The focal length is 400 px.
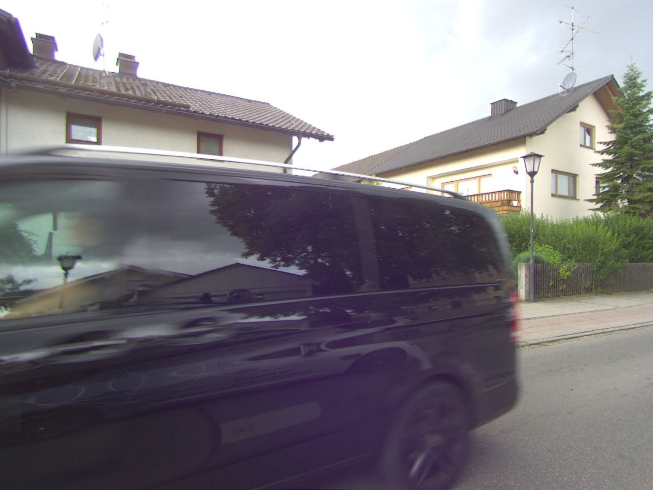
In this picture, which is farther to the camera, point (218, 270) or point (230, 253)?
point (230, 253)

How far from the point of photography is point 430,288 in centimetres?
246

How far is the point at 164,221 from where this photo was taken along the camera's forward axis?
6.02 ft

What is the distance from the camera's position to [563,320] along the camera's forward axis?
8.74 metres

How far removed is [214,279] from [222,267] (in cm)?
13

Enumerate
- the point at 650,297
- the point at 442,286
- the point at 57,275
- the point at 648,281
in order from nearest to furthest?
the point at 57,275, the point at 442,286, the point at 650,297, the point at 648,281

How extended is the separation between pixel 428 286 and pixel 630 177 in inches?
840

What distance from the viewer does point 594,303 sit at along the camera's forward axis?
11379 mm

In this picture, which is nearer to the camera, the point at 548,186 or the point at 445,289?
the point at 445,289

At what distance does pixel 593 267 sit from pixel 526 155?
200 inches

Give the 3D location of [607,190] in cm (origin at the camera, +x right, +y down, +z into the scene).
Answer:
(1312, -244, 1920)

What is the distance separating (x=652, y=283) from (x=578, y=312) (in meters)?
9.50

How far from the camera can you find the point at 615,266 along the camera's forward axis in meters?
14.2

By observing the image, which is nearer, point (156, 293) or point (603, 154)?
point (156, 293)

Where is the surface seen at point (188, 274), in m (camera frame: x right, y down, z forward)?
(-0.65, 0.13, 1.86)

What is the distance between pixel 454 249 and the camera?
8.92ft

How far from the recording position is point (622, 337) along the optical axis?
23.6 ft

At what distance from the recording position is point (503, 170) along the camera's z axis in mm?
21121

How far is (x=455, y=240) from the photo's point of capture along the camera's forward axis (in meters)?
2.58

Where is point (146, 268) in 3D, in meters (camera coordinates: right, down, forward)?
(-0.81, 0.10, 1.77)

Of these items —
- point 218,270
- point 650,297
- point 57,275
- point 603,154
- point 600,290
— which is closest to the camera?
point 57,275

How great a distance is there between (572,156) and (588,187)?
2227 mm

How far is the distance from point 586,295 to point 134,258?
14568mm
